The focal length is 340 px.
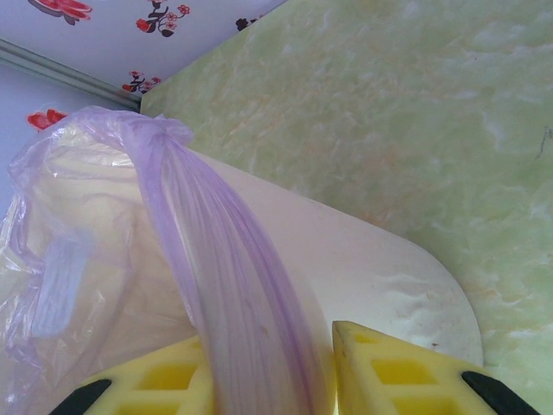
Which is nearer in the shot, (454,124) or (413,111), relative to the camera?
(454,124)

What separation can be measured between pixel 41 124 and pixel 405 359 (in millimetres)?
864

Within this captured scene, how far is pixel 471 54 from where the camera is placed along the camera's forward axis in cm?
32.6

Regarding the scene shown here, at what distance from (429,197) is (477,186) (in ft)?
0.143

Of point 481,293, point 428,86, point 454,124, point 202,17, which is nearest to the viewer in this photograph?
point 481,293

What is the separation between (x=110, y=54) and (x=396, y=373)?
2.638 ft

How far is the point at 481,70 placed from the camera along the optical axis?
318mm

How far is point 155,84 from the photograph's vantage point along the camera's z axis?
31.25 inches

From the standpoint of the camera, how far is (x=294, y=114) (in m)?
0.470

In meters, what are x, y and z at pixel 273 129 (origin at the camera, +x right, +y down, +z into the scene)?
(-0.008, -0.115, 0.493)

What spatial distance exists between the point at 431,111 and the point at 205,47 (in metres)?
0.491

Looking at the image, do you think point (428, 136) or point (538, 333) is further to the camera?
point (428, 136)

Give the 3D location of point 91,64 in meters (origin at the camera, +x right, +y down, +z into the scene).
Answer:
(-0.408, -0.312, 0.724)

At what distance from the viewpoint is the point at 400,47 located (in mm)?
378

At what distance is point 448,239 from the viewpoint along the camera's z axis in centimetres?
31.6

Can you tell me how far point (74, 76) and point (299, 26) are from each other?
552 mm

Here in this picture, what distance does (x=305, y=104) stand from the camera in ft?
1.507

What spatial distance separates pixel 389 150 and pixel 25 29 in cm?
70.6

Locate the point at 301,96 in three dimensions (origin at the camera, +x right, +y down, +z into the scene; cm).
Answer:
(3.1, -15.5, 46.6)

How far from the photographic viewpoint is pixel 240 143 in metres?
0.537

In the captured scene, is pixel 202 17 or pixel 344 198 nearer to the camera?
pixel 344 198

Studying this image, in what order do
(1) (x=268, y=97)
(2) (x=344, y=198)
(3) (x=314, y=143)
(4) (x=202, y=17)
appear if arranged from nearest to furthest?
(2) (x=344, y=198)
(3) (x=314, y=143)
(1) (x=268, y=97)
(4) (x=202, y=17)

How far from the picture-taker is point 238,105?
0.555 m
